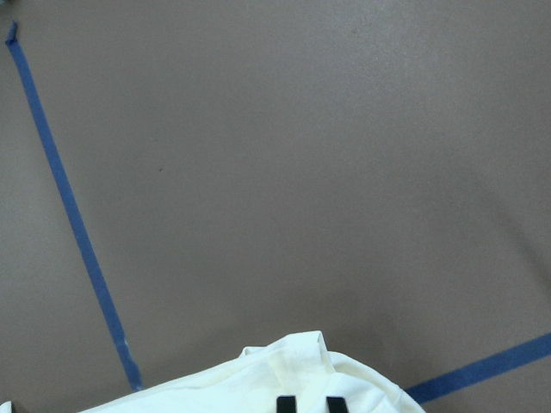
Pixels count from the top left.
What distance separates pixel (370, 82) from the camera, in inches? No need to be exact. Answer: 9
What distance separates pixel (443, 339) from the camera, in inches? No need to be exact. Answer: 8
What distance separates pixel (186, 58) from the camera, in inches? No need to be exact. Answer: 11
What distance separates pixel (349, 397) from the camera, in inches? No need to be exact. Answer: 8
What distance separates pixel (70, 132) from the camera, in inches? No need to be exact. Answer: 11
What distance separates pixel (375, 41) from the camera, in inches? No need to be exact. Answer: 9
